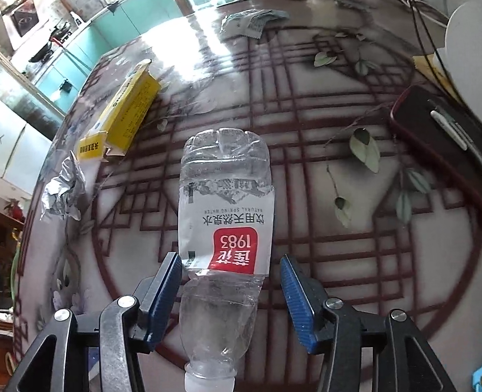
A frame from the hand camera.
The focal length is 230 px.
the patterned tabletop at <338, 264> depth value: 14.3 centimeters
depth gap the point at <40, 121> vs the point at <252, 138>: 114.3 centimeters
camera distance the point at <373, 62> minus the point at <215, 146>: 7.3 centimeters
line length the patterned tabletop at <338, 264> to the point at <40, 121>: 216.2 centimeters
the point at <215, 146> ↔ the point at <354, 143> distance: 12.0 centimeters
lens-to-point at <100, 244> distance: 20.7 centimeters
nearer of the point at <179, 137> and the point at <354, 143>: the point at <354, 143>
